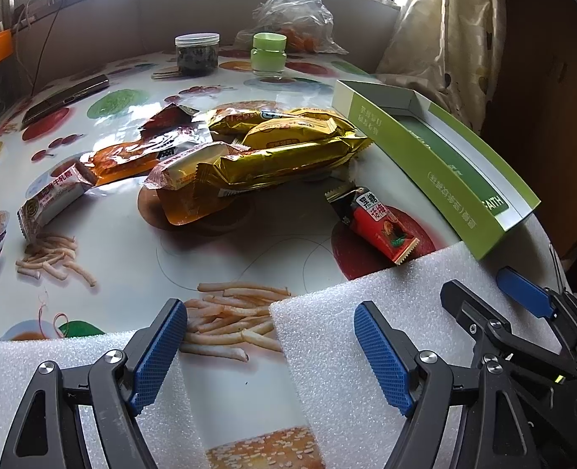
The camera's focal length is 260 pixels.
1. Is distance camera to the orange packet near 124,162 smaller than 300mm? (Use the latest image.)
Yes
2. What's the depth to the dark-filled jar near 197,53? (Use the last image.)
The camera's distance to the dark-filled jar near 197,53 comes out to 301mm.
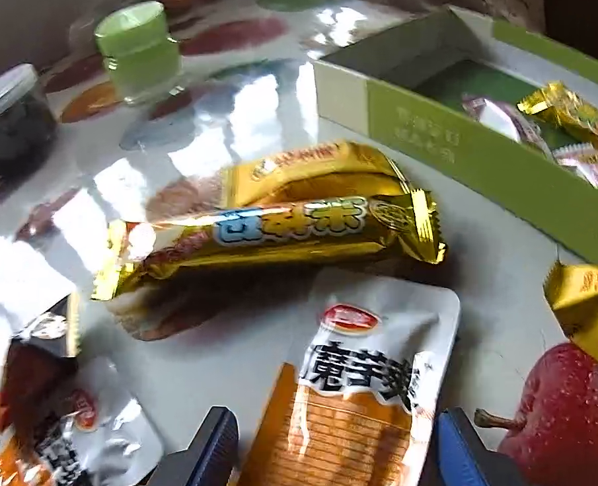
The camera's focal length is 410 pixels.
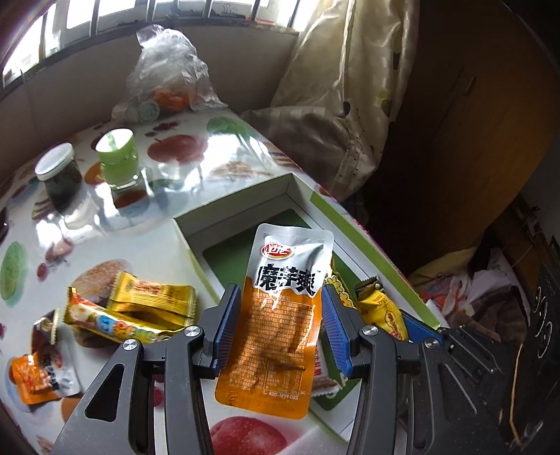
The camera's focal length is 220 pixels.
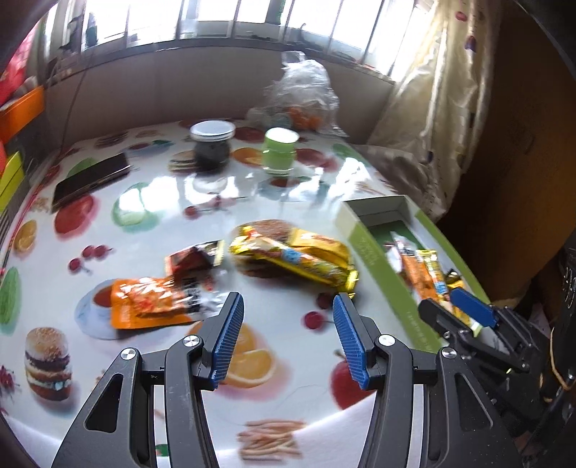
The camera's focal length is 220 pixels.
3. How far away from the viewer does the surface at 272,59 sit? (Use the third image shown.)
The camera is separated from the surface at 272,59 by 489mm.
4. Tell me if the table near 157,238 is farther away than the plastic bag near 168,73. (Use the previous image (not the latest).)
No
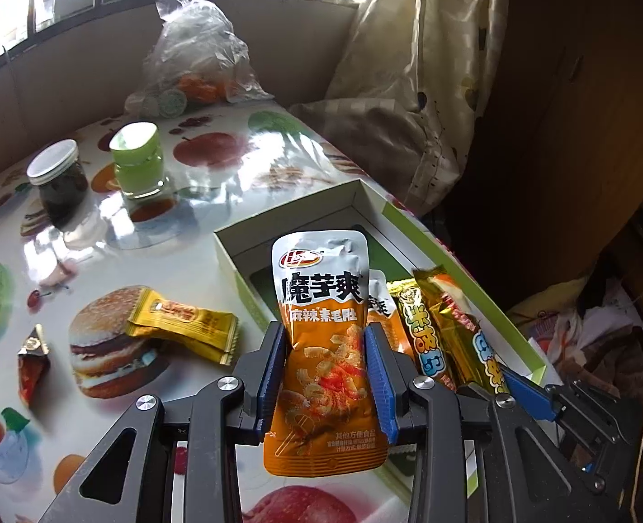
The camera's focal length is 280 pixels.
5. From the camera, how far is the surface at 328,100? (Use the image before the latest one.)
Relative to the camera, the surface at 328,100 sits at a depth of 418mm.
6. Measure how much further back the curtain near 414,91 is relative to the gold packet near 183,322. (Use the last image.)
The curtain near 414,91 is more remote from the camera than the gold packet near 183,322 by 325mm.
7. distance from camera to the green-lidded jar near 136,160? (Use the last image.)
The green-lidded jar near 136,160 sits 205mm from the camera.
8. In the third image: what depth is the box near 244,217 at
The depth at the box near 244,217 is 234mm.
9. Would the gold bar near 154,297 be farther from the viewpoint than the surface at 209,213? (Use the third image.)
No
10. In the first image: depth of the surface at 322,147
Measured from the camera, the surface at 322,147 is 168mm away.
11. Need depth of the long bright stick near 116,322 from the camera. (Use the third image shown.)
From where the picture was taken, the long bright stick near 116,322 is about 121mm away.
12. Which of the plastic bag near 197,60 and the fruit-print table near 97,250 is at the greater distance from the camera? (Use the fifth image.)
Depth comparison of the plastic bag near 197,60 and the fruit-print table near 97,250: the farther is the plastic bag.
